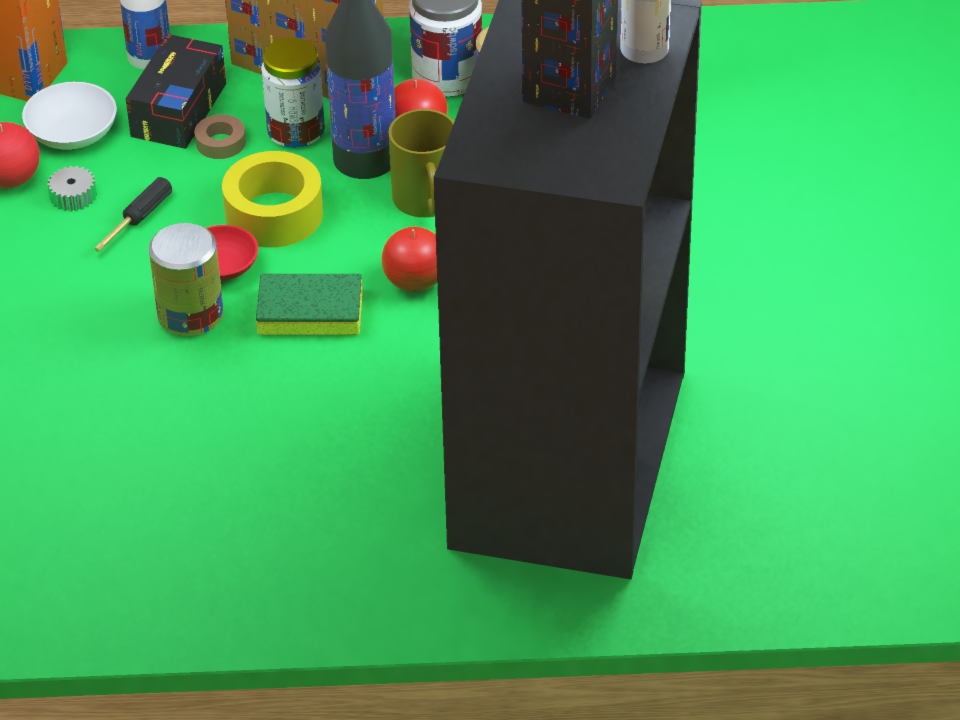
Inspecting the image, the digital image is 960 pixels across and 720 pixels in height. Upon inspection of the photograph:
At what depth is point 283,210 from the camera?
337.4 cm

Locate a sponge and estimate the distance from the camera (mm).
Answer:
(309,304), 3296 mm

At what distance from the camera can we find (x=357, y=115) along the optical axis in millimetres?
3414

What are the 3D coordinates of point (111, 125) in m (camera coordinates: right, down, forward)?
(-0.437, -0.278, 3.518)

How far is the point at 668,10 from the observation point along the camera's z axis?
109.92 inches

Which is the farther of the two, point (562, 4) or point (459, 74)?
point (459, 74)

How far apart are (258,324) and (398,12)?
6.496 feet

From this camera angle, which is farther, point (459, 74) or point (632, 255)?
point (459, 74)

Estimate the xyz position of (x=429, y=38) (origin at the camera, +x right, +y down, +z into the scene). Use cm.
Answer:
(-6.0, -38.1, 352.0)

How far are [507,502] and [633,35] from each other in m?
0.505

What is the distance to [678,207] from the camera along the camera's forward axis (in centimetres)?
305.0

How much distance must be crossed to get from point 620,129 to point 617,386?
0.256 m

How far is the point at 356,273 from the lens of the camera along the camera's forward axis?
3330mm

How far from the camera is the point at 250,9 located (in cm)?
355.4

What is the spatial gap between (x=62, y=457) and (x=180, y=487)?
0.450 ft

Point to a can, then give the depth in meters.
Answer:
[186, 279], 3.234 meters

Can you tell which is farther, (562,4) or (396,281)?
(396,281)

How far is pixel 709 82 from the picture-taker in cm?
359.7

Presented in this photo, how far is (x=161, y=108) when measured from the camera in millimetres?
3491
